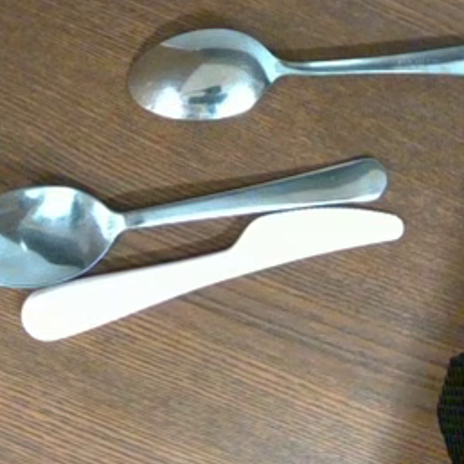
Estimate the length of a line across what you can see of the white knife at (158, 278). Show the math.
True size ≈ 16.7 cm
Edges: (22, 319), (382, 212)
Apparent size = √((382 - 22)² + (319 - 212)²) = 376 px
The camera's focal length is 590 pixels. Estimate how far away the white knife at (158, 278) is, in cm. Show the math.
Depth = focal length · true size / apparent size = 590 · 16.7 / 376 = 26.2 cm
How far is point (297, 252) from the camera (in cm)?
26.2
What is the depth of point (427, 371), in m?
0.263
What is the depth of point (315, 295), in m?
0.262
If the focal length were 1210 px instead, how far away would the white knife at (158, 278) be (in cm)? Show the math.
Depth = focal length · true size / apparent size = 1210 · 16.7 / 376 = 53.7 cm
